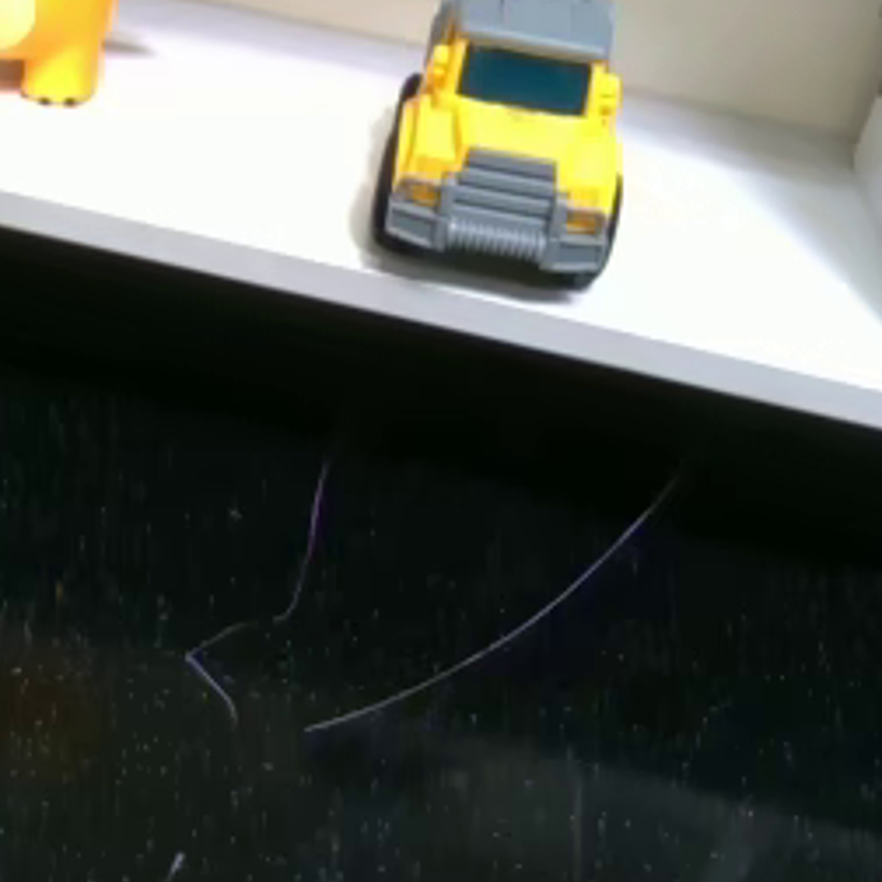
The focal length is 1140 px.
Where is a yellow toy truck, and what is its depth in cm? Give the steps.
Position in the image: (505, 162)
Edge pixels: (407, 88), (613, 129)
Size in pixels = √((613 - 407)² + (129 - 88)²) = 210 px
True size ≈ 5.3 cm
Distance = focal length × true size / size in pixels = 1140 × 5.3 / 210 = 28.8 cm
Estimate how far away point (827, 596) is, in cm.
37.2
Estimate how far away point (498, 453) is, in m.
0.408
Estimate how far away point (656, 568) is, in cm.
37.1
